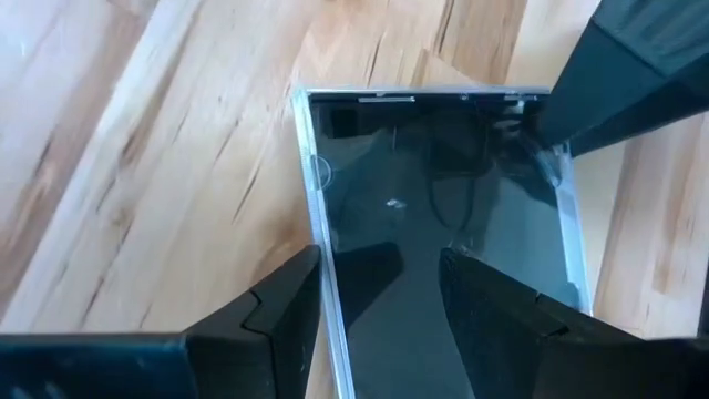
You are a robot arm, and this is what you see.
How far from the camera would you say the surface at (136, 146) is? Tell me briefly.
12.4 cm.
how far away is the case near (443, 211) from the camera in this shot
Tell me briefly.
Roughly 15.2 cm from the viewpoint.
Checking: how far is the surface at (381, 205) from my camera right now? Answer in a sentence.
The depth is 14.3 cm.
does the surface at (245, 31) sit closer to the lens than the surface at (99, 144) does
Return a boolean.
False
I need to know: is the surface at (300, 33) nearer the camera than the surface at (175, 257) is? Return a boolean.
False
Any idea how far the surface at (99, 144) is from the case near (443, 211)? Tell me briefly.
roughly 12.9 cm
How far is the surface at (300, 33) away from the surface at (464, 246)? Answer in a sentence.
It comes to 11.5 cm.
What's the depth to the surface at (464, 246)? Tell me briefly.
Roughly 15.6 cm.
